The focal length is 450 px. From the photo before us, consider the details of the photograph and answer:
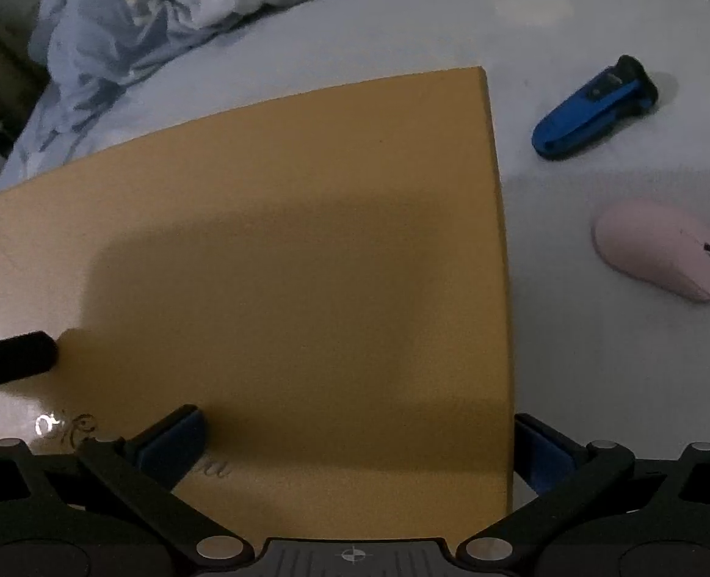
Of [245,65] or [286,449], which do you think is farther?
[245,65]

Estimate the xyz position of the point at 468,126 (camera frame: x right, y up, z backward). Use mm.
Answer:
(33, 48, -127)

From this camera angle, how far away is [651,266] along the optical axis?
0.866 feet

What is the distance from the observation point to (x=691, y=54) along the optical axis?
347mm

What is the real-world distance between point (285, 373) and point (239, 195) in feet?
0.19

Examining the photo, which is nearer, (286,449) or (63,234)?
(286,449)

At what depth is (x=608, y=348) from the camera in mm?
271

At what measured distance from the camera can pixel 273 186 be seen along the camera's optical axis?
0.14 m

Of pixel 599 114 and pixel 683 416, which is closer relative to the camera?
pixel 683 416

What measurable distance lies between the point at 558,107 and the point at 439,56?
0.17 meters

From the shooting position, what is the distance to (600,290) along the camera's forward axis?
29.0 cm

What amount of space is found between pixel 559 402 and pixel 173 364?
0.24m

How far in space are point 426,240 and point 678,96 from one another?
39.9 centimetres

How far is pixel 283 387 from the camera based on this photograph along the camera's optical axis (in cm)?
12.8

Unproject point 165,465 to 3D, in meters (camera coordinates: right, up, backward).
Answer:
(-0.048, -0.044, -0.103)

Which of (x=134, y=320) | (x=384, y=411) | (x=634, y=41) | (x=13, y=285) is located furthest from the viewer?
(x=634, y=41)

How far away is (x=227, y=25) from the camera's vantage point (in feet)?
2.03

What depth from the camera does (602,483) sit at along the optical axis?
69 millimetres

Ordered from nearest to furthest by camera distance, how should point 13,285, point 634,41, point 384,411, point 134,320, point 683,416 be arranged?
point 384,411, point 134,320, point 13,285, point 683,416, point 634,41

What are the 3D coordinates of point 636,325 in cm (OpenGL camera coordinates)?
(19.2, -2.3, -27.0)

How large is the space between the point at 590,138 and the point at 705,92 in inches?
6.42

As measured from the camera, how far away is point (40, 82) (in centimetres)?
111.8

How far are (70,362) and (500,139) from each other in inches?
14.27
